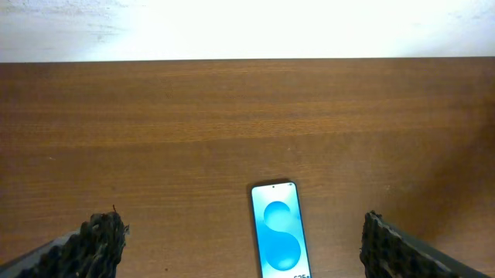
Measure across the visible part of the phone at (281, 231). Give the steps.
Physical size ≈ 7.5 cm
Edges: (256, 235), (302, 229)
Size in pixels = sqrt((302 - 256)^2 + (235 - 229)^2) = 46 px
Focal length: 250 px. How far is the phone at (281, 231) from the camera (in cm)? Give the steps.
Depth = focal length * physical size / size in pixels = 250 * 7.5 / 46 = 40.8 cm
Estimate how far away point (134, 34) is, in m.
0.368
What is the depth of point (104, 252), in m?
0.082
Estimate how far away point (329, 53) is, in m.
0.467
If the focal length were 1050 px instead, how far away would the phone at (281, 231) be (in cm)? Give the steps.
Depth = focal length * physical size / size in pixels = 1050 * 7.5 / 46 = 171.2 cm
